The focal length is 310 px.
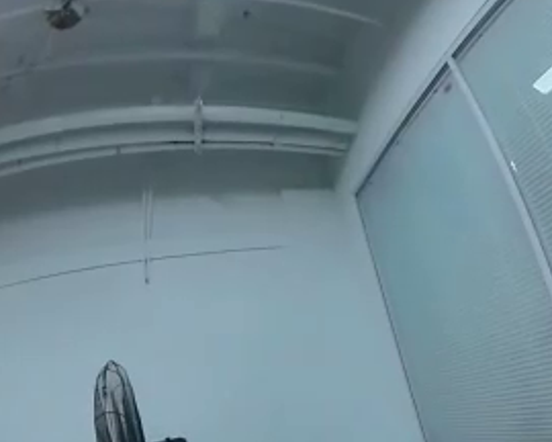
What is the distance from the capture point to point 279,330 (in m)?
1.919

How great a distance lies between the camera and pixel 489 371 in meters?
0.945

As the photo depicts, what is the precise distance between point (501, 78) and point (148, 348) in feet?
7.223

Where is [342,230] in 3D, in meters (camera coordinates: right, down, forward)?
(0.499, 0.060, 2.437)

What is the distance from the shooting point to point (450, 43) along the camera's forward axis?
1.305m

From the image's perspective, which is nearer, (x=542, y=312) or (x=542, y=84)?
(x=542, y=312)

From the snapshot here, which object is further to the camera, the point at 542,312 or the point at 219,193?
the point at 219,193

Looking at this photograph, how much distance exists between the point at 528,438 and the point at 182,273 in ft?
6.998

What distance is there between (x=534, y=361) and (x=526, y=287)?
0.284 m

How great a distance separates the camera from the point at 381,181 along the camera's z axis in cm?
192.1

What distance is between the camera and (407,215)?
1.617 m

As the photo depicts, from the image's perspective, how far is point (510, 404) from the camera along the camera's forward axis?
0.809 meters

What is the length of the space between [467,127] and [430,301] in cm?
85.3

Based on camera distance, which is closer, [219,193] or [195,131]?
[195,131]

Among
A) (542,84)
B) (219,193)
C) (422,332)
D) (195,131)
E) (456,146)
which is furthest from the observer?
(219,193)

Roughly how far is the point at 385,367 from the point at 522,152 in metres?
1.491

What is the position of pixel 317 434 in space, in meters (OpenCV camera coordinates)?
(0.152, 1.200, 1.522)

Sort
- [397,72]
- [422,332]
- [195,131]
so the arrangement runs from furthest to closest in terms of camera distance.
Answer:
1. [195,131]
2. [397,72]
3. [422,332]

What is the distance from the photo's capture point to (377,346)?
5.984 ft

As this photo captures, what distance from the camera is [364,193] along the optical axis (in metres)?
2.137

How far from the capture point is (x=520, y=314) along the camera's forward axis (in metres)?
0.837

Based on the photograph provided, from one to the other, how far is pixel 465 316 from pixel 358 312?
0.956 meters

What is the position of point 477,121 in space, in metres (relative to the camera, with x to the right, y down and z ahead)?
(0.776, -0.474, 1.151)
